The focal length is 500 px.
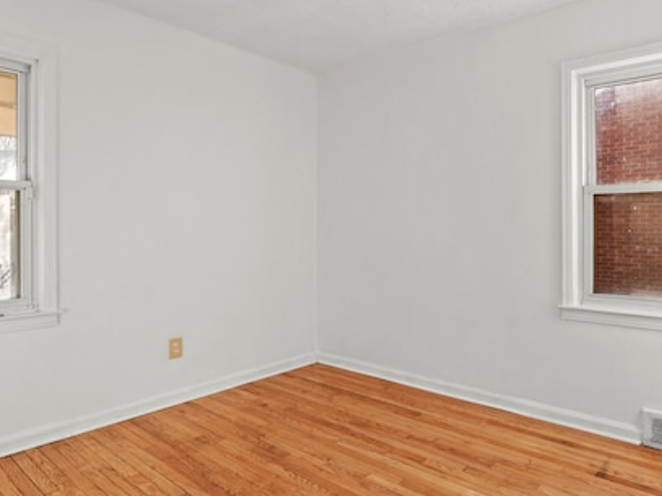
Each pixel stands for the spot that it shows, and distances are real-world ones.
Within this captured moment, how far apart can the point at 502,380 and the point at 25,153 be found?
3.20m

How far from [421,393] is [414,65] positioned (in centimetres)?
242

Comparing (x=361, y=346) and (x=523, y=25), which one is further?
(x=361, y=346)

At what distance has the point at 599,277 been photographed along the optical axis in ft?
9.75

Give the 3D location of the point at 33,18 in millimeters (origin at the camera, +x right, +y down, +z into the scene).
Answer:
(-1632, -1267, 2856)

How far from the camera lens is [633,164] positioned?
2803 millimetres

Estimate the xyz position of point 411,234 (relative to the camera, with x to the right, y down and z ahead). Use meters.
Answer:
(0.62, -0.11, 3.79)

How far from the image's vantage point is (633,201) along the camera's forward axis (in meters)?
2.81

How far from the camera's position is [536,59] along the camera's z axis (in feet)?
10.1

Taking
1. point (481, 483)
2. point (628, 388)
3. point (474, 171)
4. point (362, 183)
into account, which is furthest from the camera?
point (362, 183)

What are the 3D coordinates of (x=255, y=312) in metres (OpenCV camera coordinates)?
(-0.59, 0.51, 4.06)

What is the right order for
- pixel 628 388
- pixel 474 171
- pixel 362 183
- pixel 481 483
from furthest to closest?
pixel 362 183
pixel 474 171
pixel 628 388
pixel 481 483

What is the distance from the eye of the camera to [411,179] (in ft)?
12.4

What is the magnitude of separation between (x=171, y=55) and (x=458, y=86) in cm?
198

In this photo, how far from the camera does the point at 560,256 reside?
9.90ft

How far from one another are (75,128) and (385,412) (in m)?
2.57

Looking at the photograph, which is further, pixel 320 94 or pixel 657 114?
pixel 320 94

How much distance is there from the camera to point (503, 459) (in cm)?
259

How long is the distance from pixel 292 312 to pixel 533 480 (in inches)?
95.5

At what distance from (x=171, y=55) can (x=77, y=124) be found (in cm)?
82

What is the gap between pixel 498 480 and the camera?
2.37 m

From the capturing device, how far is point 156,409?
3.42 meters

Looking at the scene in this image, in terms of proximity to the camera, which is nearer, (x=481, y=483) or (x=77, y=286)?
(x=481, y=483)
